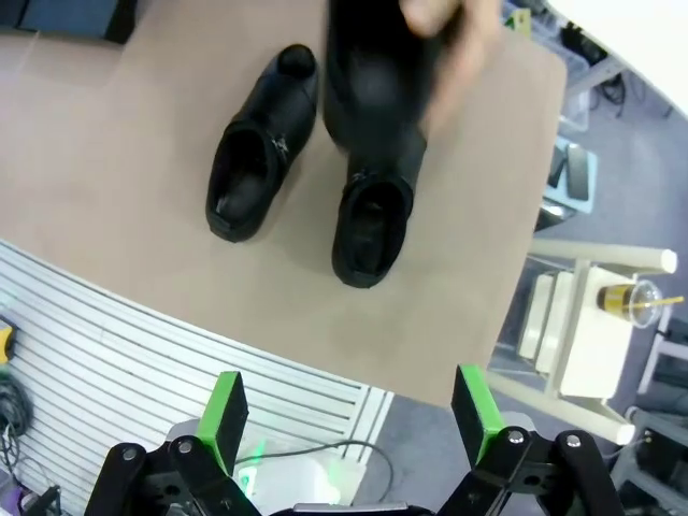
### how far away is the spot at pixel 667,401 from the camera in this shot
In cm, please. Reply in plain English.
Judging by eye, the spot at pixel 667,401 is 152.1 cm from the camera.

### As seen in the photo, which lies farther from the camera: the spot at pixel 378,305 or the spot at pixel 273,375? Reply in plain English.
When the spot at pixel 378,305 and the spot at pixel 273,375 are compared by camera distance, the farther is the spot at pixel 273,375.

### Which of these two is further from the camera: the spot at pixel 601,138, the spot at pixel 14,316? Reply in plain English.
Between the spot at pixel 601,138 and the spot at pixel 14,316, the one lying at greater depth is the spot at pixel 601,138.

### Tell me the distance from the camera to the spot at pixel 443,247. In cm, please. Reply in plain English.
Looking through the camera, the spot at pixel 443,247 is about 51.9 cm away.

